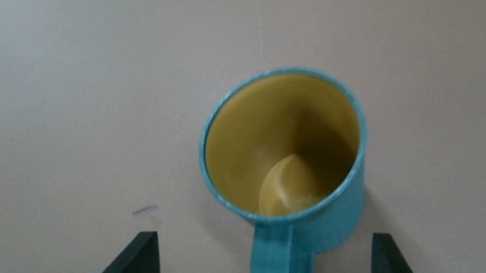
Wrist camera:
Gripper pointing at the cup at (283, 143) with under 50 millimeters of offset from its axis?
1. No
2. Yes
2.
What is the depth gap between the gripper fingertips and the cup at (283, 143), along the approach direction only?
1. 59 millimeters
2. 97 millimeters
2.
